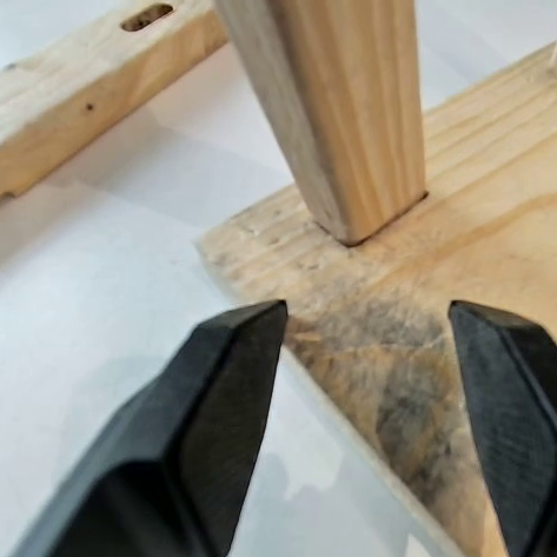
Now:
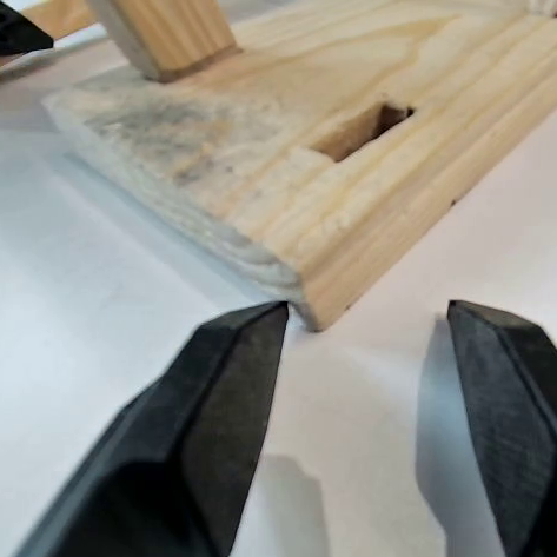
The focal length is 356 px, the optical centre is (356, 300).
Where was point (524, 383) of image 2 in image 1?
on the gripper
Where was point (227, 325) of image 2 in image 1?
on the gripper
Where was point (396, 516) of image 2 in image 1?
out of view
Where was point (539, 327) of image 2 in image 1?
on the gripper
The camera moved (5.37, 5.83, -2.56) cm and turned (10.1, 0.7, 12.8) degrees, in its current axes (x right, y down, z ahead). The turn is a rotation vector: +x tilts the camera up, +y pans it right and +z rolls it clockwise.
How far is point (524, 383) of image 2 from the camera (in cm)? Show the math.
Match in image 1: it moves with the camera, so can't triangulate
Depth by eye ≈ 6.0 cm
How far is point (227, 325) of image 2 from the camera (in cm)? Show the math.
Match in image 1: it moves with the camera, so can't triangulate
Depth by eye ≈ 7.6 cm
